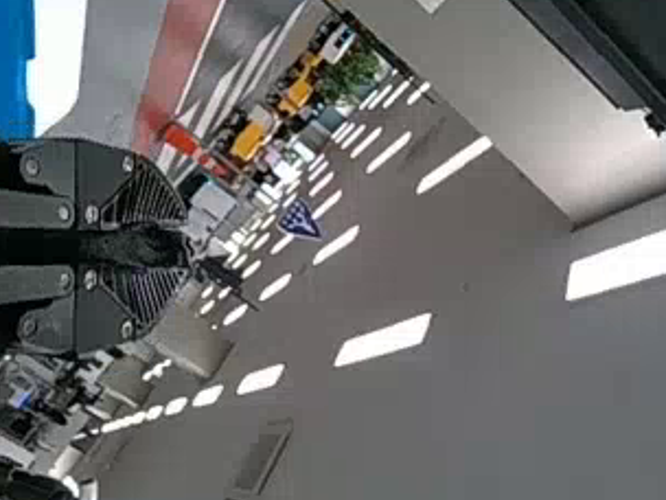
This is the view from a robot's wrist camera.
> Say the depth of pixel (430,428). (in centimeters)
257.9cm, roughly.
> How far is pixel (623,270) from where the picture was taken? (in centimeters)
The camera is 222.4cm from pixel (623,270).
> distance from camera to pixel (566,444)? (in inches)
I'd estimate 73.5in.
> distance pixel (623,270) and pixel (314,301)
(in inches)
146.6in or so.
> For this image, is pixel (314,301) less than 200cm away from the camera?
Nope.
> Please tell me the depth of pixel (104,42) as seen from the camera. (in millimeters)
I'd estimate 2523mm.
